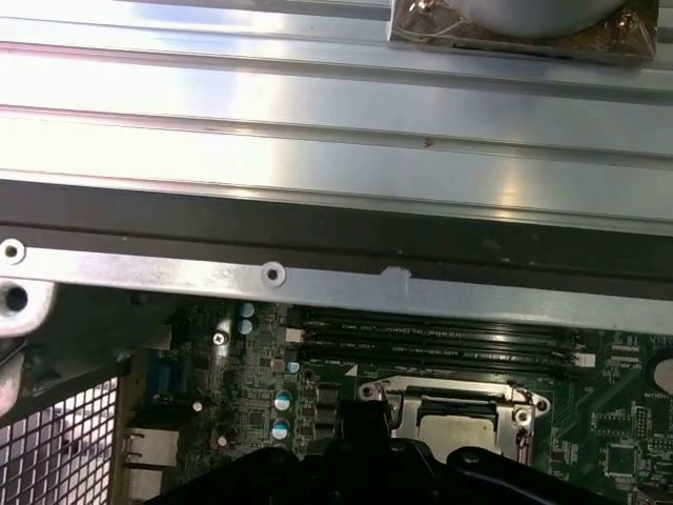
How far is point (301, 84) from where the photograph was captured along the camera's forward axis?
0.843ft

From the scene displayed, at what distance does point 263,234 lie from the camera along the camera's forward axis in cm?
7.7

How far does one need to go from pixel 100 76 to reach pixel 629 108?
0.328m

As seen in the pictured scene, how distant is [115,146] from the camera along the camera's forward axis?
25.3 cm

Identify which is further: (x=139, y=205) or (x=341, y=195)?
(x=341, y=195)

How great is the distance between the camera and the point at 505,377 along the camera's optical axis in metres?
0.223

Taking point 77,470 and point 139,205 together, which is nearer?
point 139,205

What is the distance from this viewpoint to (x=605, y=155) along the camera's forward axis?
25.4cm

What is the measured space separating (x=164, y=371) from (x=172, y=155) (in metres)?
0.128

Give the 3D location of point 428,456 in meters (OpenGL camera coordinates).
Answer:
(0.025, -0.052, -0.109)

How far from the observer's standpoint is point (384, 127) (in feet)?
0.841

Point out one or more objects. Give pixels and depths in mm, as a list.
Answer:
- cover [452, 391]: 221 mm
- cpu [454, 424]: 215 mm

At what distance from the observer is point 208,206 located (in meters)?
0.078

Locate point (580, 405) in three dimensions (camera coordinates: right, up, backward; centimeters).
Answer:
(13.3, -8.0, -22.3)

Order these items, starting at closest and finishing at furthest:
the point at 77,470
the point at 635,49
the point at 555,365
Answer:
the point at 77,470 → the point at 555,365 → the point at 635,49

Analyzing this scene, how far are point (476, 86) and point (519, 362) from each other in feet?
0.544

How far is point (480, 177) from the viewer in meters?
0.256

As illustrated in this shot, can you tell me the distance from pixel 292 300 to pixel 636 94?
0.285 meters
